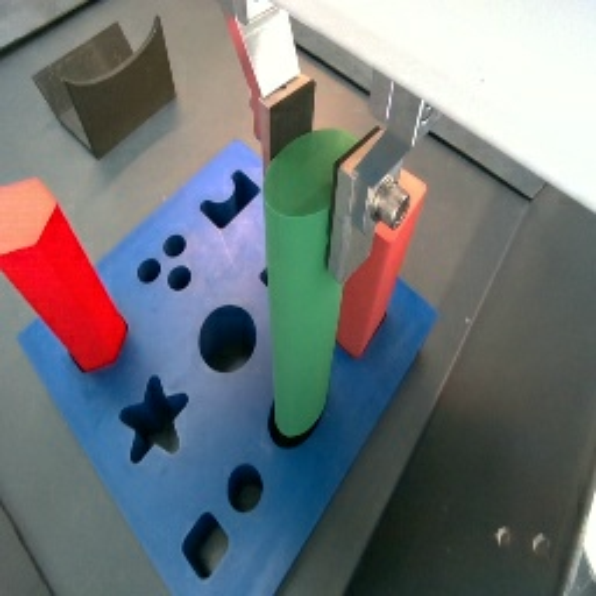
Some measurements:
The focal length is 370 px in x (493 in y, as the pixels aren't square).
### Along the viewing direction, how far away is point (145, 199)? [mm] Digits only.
396

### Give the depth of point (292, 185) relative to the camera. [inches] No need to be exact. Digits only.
5

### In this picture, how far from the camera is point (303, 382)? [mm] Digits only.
201

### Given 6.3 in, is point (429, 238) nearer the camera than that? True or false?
false

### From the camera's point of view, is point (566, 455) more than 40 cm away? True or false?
false

